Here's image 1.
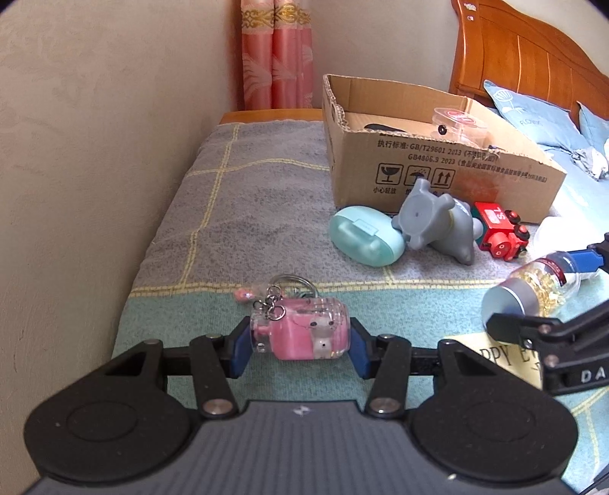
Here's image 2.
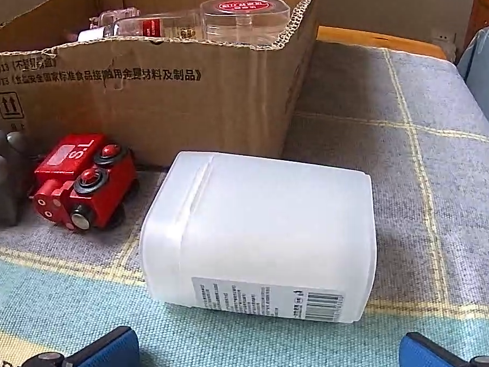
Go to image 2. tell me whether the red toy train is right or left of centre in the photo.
Left
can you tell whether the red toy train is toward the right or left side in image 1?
Right
